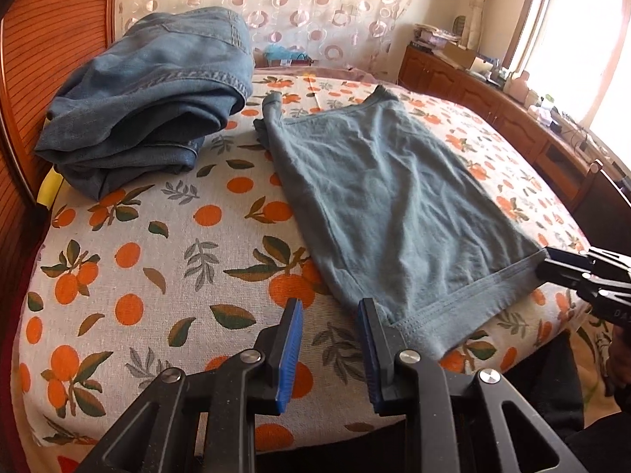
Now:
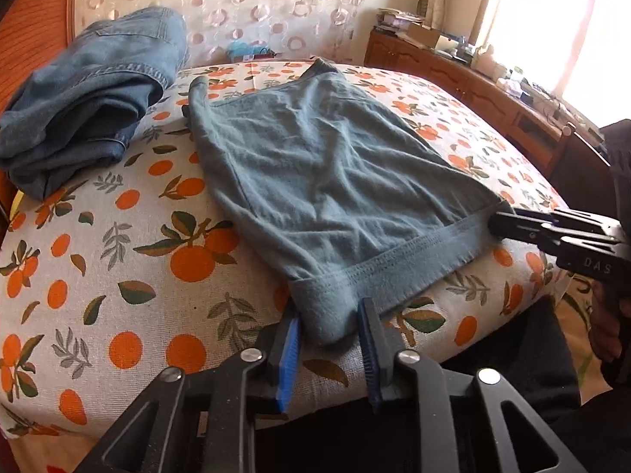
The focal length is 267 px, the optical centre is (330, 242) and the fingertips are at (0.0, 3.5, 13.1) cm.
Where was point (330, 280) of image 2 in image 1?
[410, 320]
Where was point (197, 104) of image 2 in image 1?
[275, 124]
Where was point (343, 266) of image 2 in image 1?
[417, 307]
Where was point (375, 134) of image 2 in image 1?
[439, 174]
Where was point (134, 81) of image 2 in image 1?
[219, 92]
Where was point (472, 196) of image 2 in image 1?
[518, 241]
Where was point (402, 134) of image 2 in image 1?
[461, 176]
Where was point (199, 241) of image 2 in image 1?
[296, 270]
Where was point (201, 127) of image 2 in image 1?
[286, 153]
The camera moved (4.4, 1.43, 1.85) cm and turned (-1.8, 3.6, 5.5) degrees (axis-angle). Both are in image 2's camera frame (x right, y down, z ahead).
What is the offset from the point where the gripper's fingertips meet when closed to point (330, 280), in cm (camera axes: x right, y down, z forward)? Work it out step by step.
Match in image 1: (410, 320)
Lens distortion: too large to triangulate
Depth ≈ 12.4 cm
Right of the camera = (x - centre x) × depth / focal length = (330 - 330) × 12.4 / 267 = 0.0 cm
Down from the camera = (y - centre y) × depth / focal length = (280 - 242) × 12.4 / 267 = 1.8 cm
From the fingertips = (right, down, depth) - fingertips = (0.0, 1.8, 12.4) - (0.0, 3.5, 13.1) = (0.0, -1.7, -0.7) cm
Between the fingers? no
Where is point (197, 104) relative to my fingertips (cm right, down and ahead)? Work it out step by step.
Match in image 1: (275, 124)
Lens distortion: too large to triangulate
Depth ≈ 19.6 cm
Right of the camera ≈ -12.0 cm
Down from the camera ≈ -12.5 cm
From the fingertips = (right, down, depth) - fingertips = (-12.0, -12.5, 19.6) - (0.0, 3.5, 13.1) = (-12.0, -16.0, 6.5) cm
Between the fingers? no
